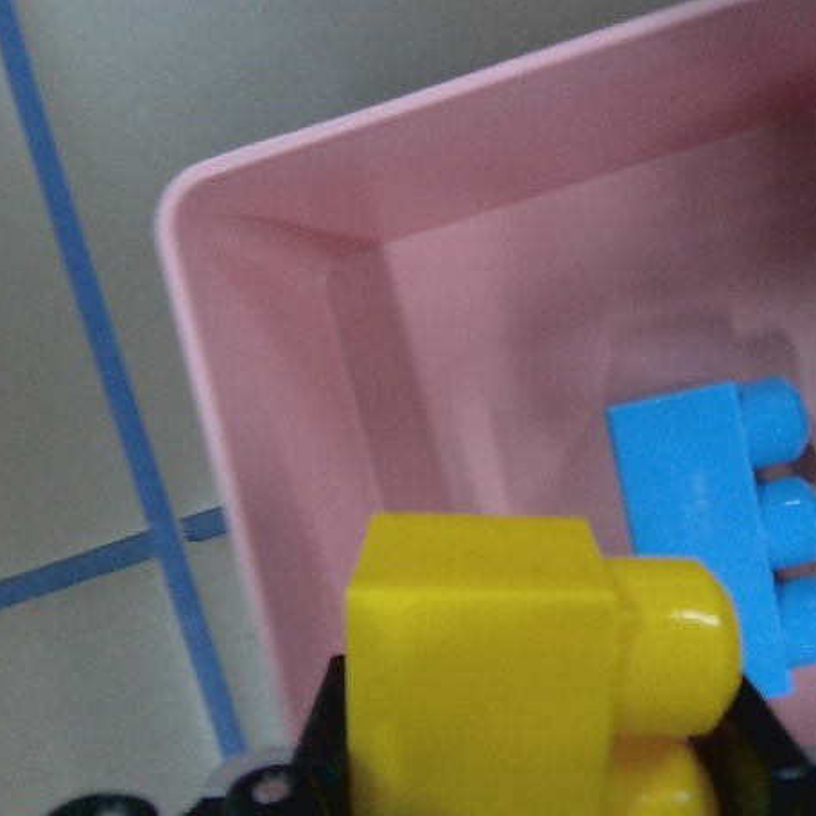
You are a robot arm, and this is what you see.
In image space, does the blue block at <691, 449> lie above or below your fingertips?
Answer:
above
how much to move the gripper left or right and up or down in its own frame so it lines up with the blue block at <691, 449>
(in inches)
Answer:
right 2.1 in, then up 1.2 in
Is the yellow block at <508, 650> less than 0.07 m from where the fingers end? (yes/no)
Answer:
yes
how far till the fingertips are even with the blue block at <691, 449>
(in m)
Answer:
0.092 m
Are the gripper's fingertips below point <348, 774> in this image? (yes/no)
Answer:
no
